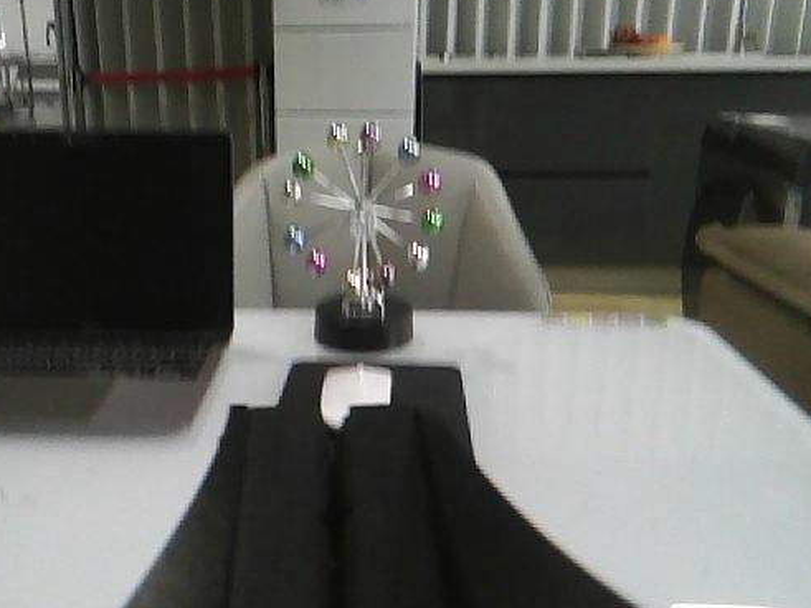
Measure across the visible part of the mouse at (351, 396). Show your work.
Real size ~ 5.6 cm
Opposite edges: (321, 396), (390, 396)
Size in the image = 390 - 321 = 69 px
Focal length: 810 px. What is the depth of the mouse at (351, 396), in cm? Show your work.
Distance = focal length * real size / size in the image = 810 * 5.6 / 69 = 65.7 cm
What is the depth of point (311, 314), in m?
0.915
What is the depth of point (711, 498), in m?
0.532
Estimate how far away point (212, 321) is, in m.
0.836
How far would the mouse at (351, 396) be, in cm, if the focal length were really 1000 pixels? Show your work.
Distance = focal length * real size / size in the image = 1000 * 5.6 / 69 = 81.2 cm
